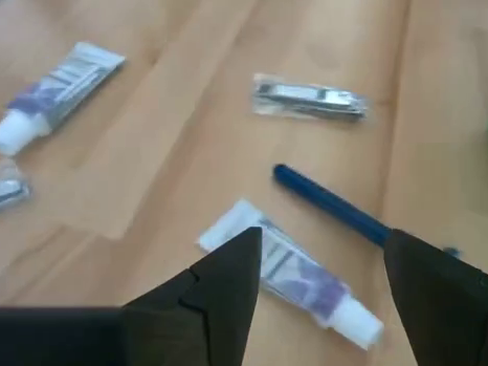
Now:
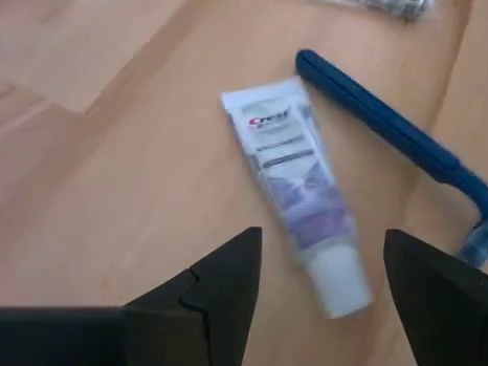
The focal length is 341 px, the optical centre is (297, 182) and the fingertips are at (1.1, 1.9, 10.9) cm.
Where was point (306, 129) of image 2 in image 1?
[276, 237]
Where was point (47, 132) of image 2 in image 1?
[97, 259]
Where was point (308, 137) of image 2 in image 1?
[282, 242]
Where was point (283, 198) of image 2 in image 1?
[296, 293]
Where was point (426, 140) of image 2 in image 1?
[377, 226]
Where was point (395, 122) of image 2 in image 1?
[353, 215]
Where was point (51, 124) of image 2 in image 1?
[99, 252]
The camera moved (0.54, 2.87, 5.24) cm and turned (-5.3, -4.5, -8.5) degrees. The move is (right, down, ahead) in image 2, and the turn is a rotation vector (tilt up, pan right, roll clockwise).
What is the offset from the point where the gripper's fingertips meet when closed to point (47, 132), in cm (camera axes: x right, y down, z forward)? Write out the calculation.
Same point in image 1: (97, 259)
Lens distortion: small
Without the rotation = (97, 259) rotated by (5.3, 4.5, 8.5) degrees = (127, 197)
Disparity in x = 127 - 47 = 80 px
Pixels from centre = 127 - 297 = -170 px
Depth = (focal length * move right - pixels from centre * move ahead) / disparity = (341 * 0.54 - (-170) * 5.24) / 80 = (184.14 - (-890.8)) / 80 = 1074.94 / 80 = 13.4 cm
Right of the camera ≈ -10.0 cm
Down from the camera ≈ -2.0 cm
From the fingertips = (right, down, depth) - fingertips = (-10.0, -2.0, 13.4) - (1.1, 1.9, 10.9) = (-11.1, -3.9, 2.5) cm
Between the fingers? no
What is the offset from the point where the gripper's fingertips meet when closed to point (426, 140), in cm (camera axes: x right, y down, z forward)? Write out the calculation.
Same point in image 1: (377, 226)
Lens distortion: small
Without the rotation = (377, 226) rotated by (5.3, 4.5, 8.5) degrees = (400, 208)
Disparity in y = 208 - 140 = 68 px
Pixels from centre = 208 - 182 = 26 px
Depth = (focal length * move down - pixels from centre * move ahead) / disparity = (341 * 2.87 - 26 * 5.24) / 68 = (978.67 - 136.24) / 68 = 842.43 / 68 = 12.4 cm
Right of the camera = (x - centre x) * depth / focal length = (426 - 297) * 12.4 / 341 = 4.7 cm
Down from the camera = (y - centre y) * depth / focal length = (140 - 182) * 12.4 / 341 = -1.5 cm
From the fingertips = (right, down, depth) - fingertips = (4.7, -1.5, 12.4) - (1.1, 1.9, 10.9) = (3.6, -3.4, 1.5) cm
Between the fingers? no
